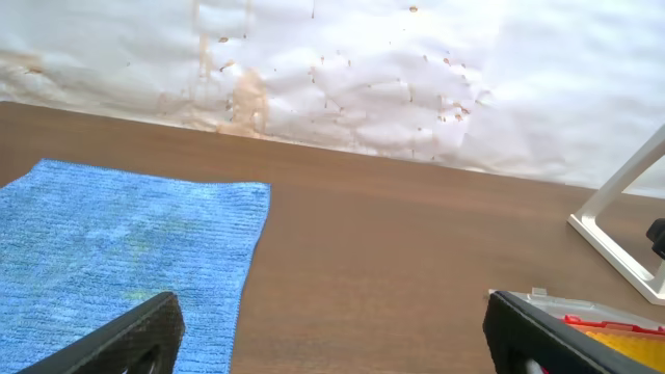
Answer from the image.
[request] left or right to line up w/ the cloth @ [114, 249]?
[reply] left
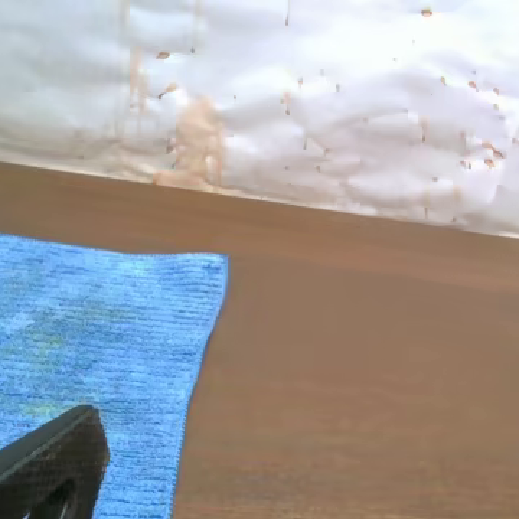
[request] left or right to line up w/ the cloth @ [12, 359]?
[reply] left
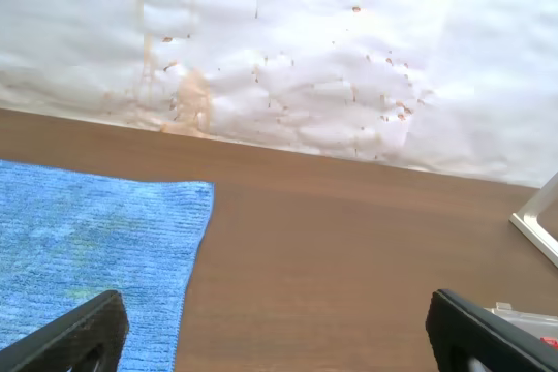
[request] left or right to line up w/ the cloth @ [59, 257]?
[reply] left
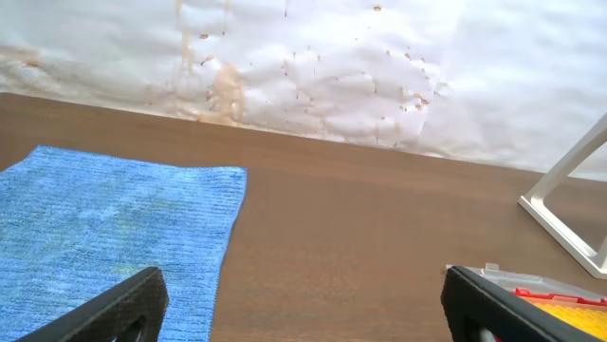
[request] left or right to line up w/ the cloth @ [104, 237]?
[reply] left
